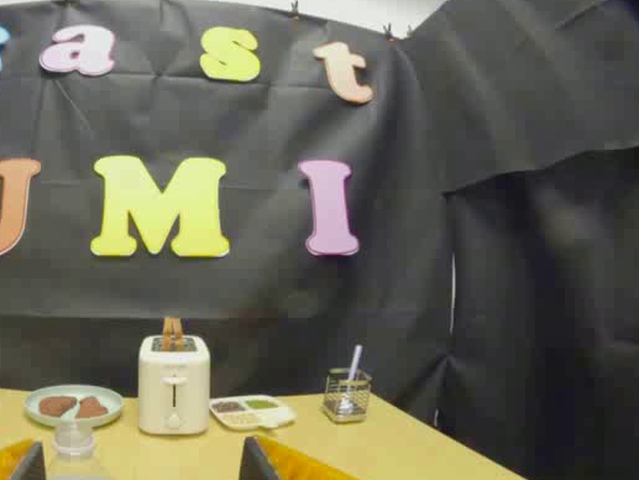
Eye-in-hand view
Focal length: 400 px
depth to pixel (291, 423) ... 70 cm
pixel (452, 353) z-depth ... 117 cm
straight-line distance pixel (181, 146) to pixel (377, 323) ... 76 cm
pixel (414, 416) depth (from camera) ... 113 cm
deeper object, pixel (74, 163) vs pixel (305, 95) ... pixel (305, 95)
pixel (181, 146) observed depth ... 97 cm
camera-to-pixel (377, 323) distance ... 111 cm
